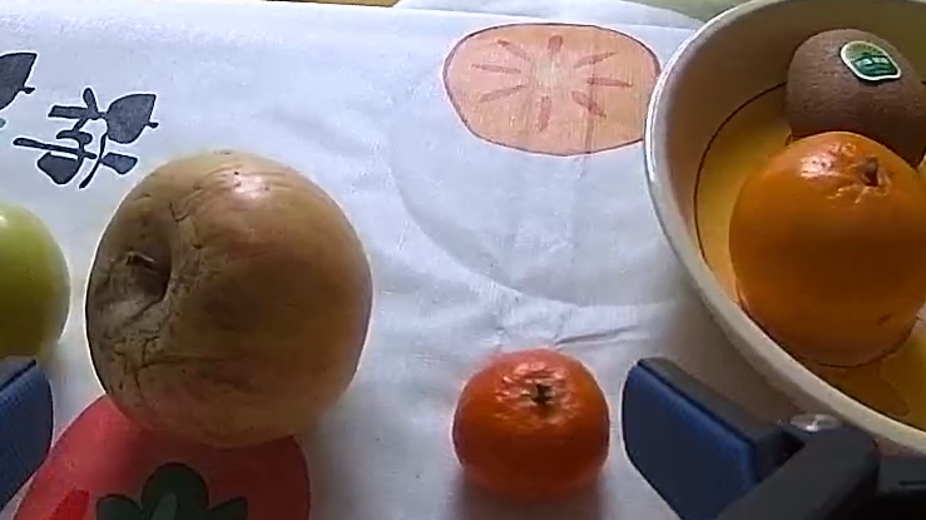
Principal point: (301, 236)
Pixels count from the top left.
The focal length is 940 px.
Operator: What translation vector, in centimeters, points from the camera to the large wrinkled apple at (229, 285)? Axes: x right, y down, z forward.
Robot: (-2.1, 3.0, 20.0)
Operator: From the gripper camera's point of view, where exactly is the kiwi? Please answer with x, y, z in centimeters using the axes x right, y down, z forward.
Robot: (17.1, -1.5, 25.4)
